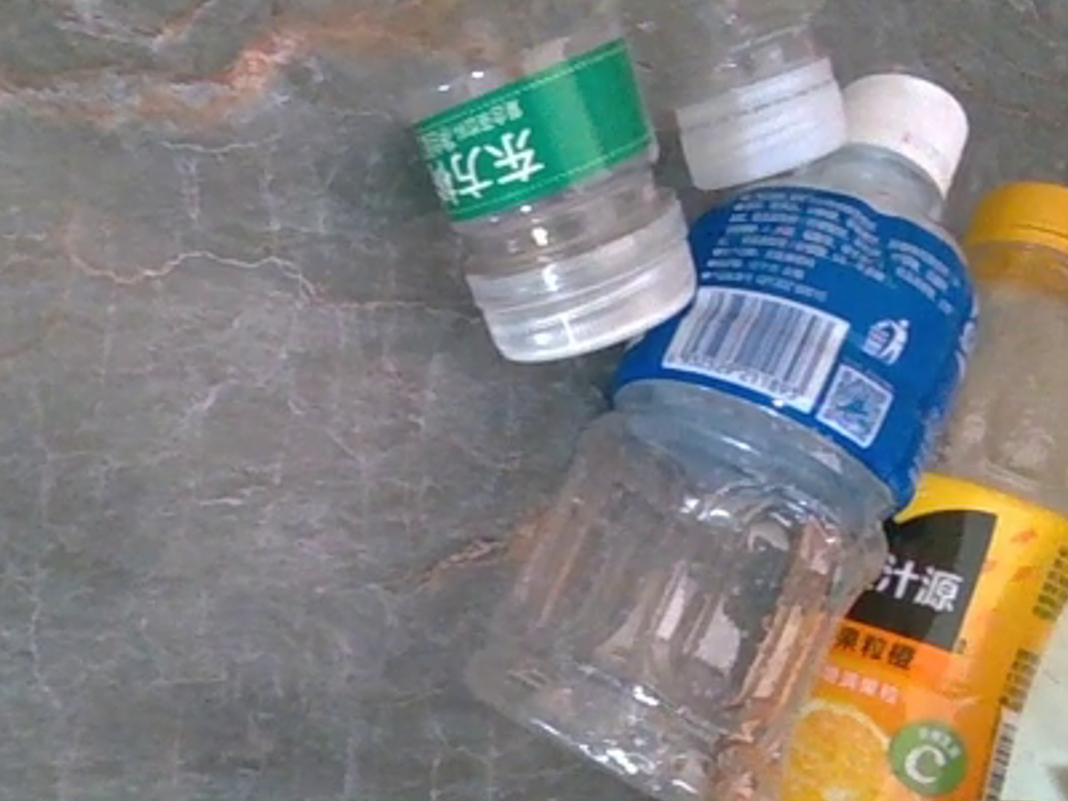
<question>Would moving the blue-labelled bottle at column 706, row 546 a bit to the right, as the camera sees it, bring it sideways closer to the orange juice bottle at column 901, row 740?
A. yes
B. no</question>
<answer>A.</answer>
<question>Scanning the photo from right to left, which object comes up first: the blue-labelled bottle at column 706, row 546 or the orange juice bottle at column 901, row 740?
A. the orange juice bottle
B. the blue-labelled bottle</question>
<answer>A.</answer>
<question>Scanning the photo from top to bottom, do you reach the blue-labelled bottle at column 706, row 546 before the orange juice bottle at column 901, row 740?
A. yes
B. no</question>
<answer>A.</answer>
